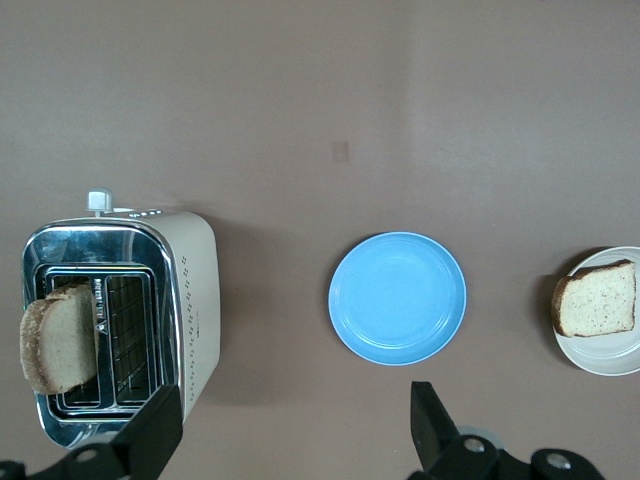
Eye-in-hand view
| pixel (49, 395) depth estimate (centimetres) | 39.6 |
| est. distance pixel (206, 222) to pixel (464, 260) (centimetres) | 37.5 |
| camera range to pixel (471, 327) (centimetres) | 58.6 |
| depth reading for pixel (464, 260) (centimetres) | 57.1 |
| distance from camera to pixel (338, 158) (centimetres) | 54.5 |
| pixel (255, 206) z-depth (centimetres) | 55.2 |
